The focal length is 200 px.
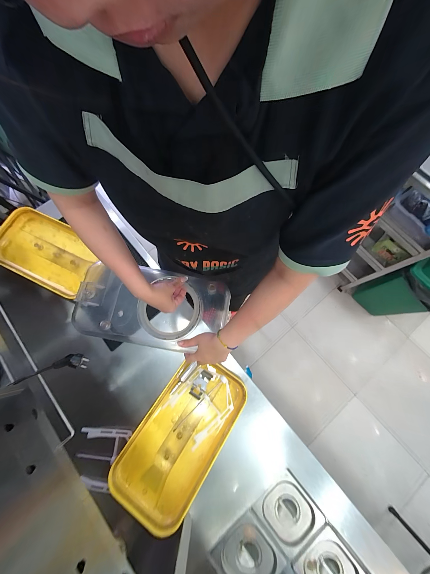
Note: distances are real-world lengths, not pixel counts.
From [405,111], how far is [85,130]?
10.12 inches

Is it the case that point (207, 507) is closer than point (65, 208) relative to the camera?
No

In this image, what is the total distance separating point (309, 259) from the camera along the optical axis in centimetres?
26.4

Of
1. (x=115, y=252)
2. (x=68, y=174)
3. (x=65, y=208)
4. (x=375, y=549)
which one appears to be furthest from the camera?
(x=375, y=549)

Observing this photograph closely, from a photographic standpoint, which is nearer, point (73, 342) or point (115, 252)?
point (115, 252)

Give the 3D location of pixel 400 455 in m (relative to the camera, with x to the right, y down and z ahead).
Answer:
(1.173, 1.069, 1.295)

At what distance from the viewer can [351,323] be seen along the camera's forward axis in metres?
1.59

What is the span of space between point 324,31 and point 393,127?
7.2cm

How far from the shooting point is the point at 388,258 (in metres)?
1.17

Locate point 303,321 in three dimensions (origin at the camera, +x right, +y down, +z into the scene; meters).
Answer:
(0.663, 0.258, 1.526)

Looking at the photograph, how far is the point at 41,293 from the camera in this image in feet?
2.55

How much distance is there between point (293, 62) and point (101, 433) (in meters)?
0.92

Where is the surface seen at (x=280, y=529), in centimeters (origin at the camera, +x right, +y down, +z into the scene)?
(19.8, 73.0, 61.6)

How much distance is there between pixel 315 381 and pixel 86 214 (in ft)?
5.11

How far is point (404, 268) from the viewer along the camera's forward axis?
43.29 inches

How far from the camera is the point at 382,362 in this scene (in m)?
1.45

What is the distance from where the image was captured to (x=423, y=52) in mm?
112

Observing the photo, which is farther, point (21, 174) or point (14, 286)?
point (21, 174)

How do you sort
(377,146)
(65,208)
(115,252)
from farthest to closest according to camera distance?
(115,252) → (65,208) → (377,146)

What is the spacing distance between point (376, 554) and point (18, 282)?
1511 millimetres

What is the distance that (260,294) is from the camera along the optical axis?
355 millimetres

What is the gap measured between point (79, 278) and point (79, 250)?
11.3 centimetres

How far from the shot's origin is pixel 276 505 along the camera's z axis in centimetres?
63.2
